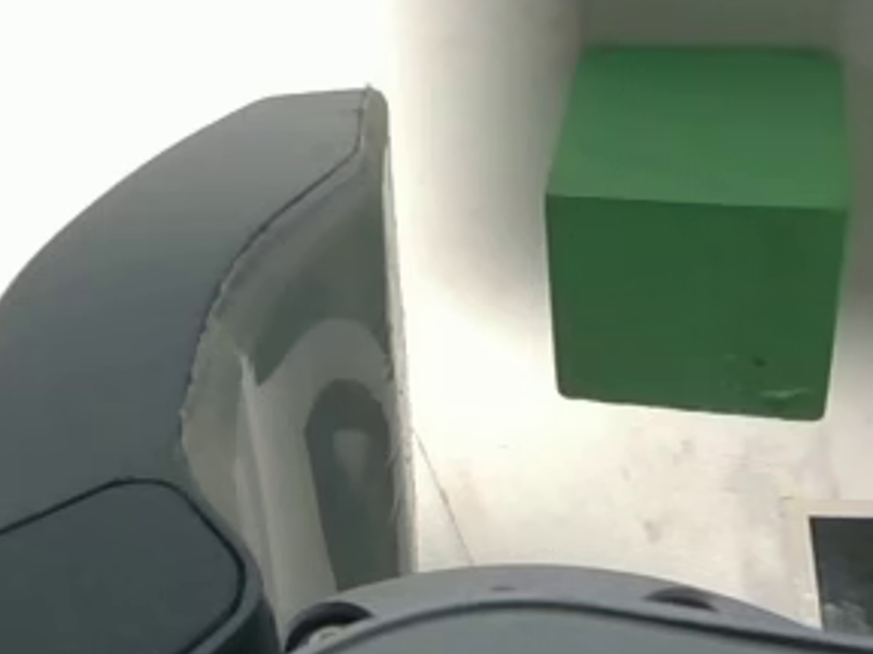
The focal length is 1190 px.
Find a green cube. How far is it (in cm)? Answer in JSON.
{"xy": [695, 201], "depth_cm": 15.6}
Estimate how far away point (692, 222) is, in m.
0.16
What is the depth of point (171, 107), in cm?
22.1
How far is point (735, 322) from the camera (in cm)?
16.5
